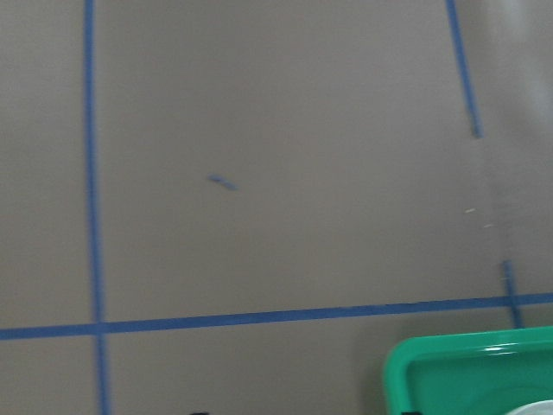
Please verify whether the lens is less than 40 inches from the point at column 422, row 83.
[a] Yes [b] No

[a] Yes

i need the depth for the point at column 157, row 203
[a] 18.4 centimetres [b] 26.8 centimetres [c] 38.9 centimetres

[c] 38.9 centimetres

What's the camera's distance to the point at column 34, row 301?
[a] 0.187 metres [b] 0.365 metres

[b] 0.365 metres

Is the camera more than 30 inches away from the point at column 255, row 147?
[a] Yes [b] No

[b] No

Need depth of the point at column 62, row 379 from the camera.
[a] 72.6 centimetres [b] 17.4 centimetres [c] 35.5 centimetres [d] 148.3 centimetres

[c] 35.5 centimetres

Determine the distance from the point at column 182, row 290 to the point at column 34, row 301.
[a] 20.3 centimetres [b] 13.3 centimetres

[b] 13.3 centimetres

